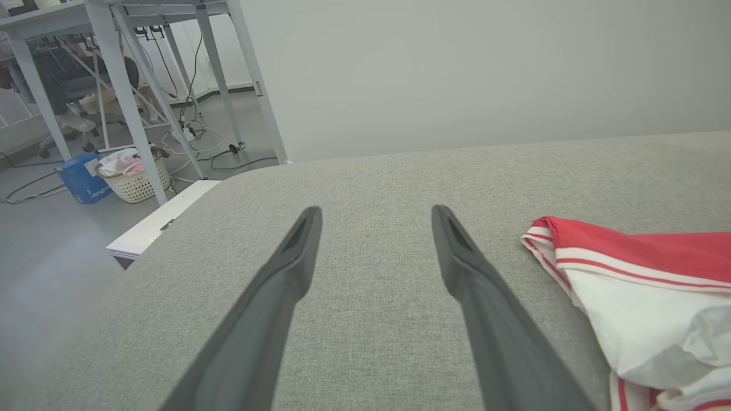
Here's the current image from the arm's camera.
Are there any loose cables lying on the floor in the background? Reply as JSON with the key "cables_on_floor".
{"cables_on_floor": "yes"}
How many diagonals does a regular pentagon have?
A regular pentagon has five diagonals.
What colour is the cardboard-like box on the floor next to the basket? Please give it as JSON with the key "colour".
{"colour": "blue"}
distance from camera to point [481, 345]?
About 6.7cm.
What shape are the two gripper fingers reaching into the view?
They are long and slanted, narrowing towards blunt, rounded tips.
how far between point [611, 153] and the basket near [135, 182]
roughly 156.7cm
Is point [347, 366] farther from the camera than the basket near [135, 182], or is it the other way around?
The more distant is the basket near [135, 182].
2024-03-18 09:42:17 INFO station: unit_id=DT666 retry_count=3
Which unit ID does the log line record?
Unit ID DT666
